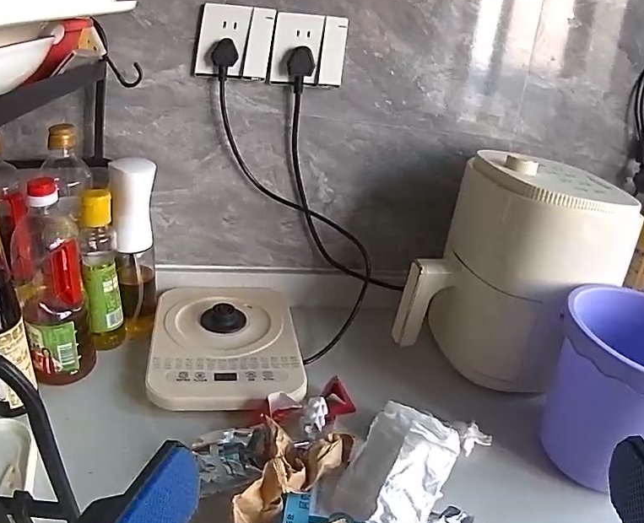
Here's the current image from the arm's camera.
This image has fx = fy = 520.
The camera sees pixel (144, 57) at a depth of 55.9 cm.
From where the picture was taken, pixel (136, 454) is about 44.3 cm away.
Pixel (443, 78) lies at roughly 63.3 cm from the camera.
Pixel (399, 412) appears at a camera distance of 41.0 cm.
